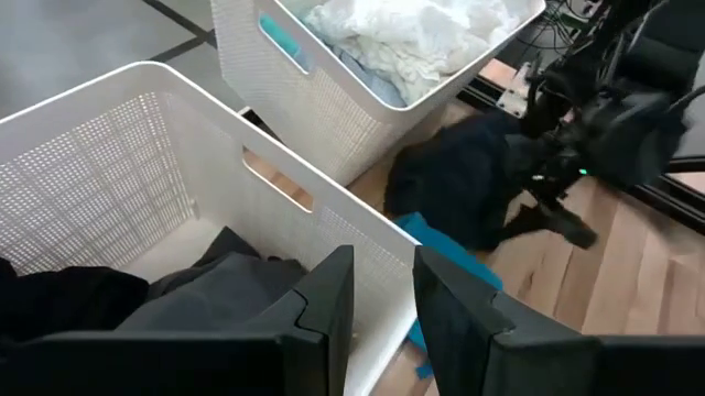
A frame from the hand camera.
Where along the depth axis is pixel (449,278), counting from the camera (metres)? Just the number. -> 0.081
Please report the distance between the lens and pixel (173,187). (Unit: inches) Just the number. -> 15.8
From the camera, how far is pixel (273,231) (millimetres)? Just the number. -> 360
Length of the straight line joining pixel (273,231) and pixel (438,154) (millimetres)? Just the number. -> 279
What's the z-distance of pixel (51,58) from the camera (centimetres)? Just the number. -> 180.6
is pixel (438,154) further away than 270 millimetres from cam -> Yes
